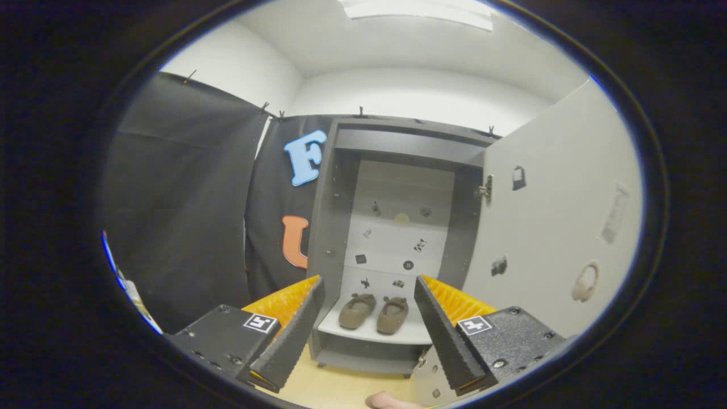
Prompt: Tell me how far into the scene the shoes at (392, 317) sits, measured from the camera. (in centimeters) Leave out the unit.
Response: 42.3

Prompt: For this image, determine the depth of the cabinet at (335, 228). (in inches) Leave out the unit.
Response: 20.2

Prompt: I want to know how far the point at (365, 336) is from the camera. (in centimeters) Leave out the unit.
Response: 38.4

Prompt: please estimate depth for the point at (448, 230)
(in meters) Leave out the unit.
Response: 0.600

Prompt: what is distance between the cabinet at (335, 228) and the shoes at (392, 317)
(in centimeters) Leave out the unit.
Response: 34.6

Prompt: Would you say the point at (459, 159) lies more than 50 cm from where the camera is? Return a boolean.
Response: False

